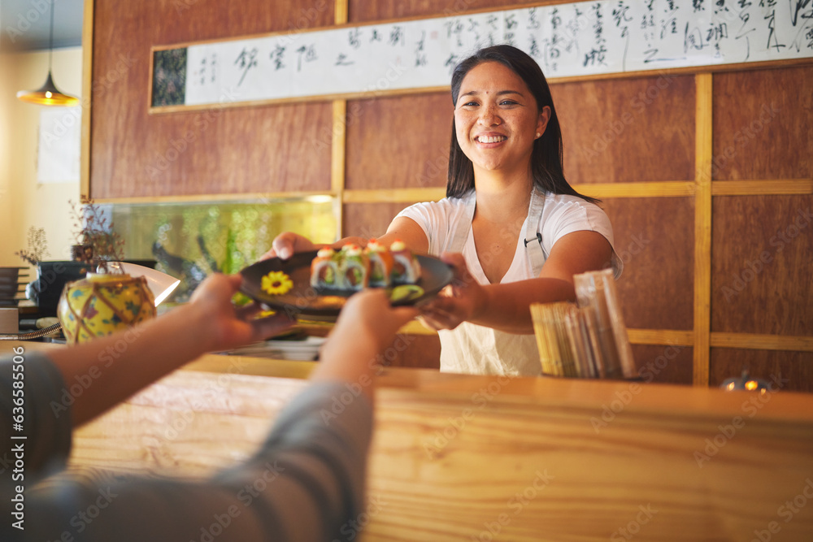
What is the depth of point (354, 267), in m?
1.035
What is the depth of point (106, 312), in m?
1.016
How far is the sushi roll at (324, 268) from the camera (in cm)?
106.5
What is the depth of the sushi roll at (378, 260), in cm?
103.3
